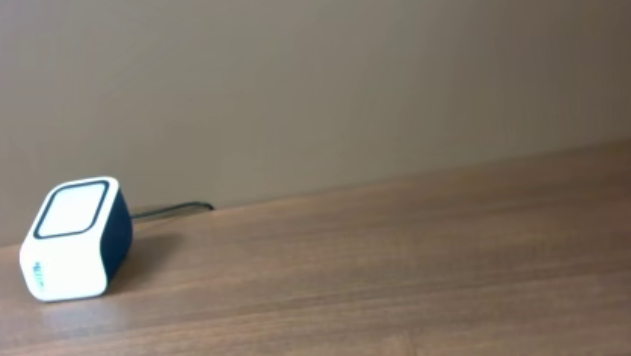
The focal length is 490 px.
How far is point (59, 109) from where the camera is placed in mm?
581

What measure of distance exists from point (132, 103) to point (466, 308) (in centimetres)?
43.6

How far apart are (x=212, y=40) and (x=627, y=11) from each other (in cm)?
46.1

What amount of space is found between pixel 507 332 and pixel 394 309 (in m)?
0.09

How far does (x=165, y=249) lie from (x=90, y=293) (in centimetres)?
10.1

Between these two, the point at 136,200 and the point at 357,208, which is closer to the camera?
the point at 357,208

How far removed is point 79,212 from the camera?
1.661ft

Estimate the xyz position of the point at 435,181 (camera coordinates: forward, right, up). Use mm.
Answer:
(611, 145, -5)

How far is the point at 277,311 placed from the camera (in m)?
0.42

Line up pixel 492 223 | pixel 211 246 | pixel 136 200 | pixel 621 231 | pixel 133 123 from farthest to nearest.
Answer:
1. pixel 136 200
2. pixel 133 123
3. pixel 211 246
4. pixel 492 223
5. pixel 621 231

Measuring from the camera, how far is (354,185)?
25.16 inches

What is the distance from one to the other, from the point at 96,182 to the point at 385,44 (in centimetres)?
36.2

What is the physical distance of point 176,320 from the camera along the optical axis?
0.43 metres

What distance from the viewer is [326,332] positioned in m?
0.38

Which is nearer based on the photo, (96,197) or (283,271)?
(283,271)

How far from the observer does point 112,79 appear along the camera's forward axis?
57.1 cm

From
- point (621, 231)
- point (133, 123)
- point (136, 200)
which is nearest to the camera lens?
point (621, 231)

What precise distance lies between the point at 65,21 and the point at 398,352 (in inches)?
19.37

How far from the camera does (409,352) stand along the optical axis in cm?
34.9

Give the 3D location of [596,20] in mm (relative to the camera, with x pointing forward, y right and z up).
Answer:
(572, 312, 174)

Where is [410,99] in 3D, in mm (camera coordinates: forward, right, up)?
(597, 112, 92)

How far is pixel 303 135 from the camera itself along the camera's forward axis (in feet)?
2.00

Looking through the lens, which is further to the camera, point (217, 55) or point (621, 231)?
point (217, 55)
